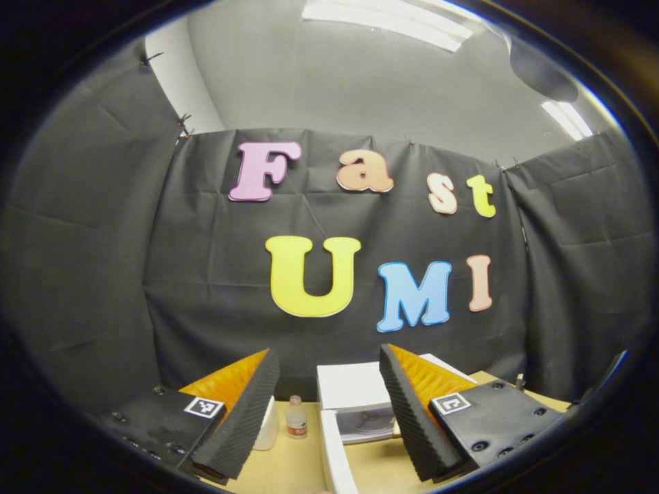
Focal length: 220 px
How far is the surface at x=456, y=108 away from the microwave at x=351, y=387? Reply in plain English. The segment joining the surface at x=456, y=108 and the microwave at x=351, y=387 has a length of 279.6 centimetres.
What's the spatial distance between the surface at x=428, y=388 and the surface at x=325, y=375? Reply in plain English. The surface at x=325, y=375 lies at a distance from the surface at x=428, y=388 of about 63.3 centimetres.
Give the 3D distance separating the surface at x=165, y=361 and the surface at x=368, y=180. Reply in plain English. Straight-line distance, the surface at x=165, y=361 to the surface at x=368, y=180: 127.1 centimetres.
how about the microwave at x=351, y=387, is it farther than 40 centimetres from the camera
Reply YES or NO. YES
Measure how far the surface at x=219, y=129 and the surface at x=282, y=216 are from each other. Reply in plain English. A straight line from the surface at x=219, y=129 to the surface at x=282, y=216 would be 217.7 centimetres long.
